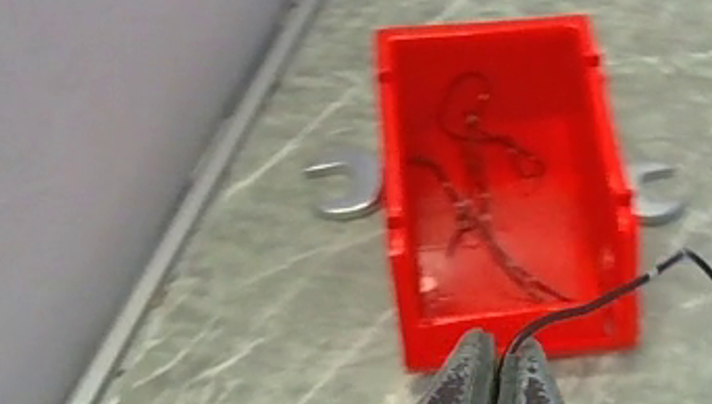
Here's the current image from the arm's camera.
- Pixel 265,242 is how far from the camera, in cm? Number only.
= 53.9
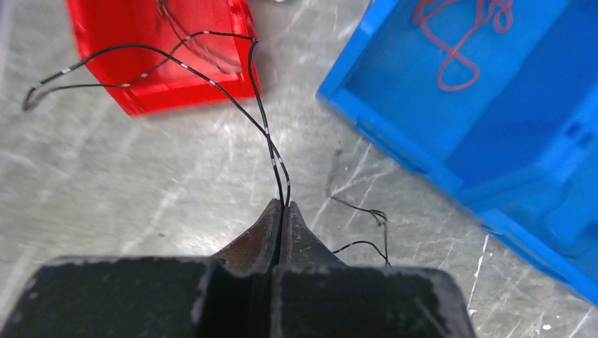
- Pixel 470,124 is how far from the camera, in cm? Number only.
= 29.4
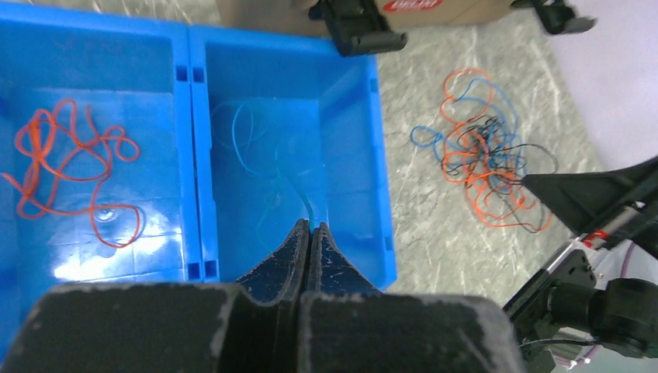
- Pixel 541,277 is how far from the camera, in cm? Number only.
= 51.0
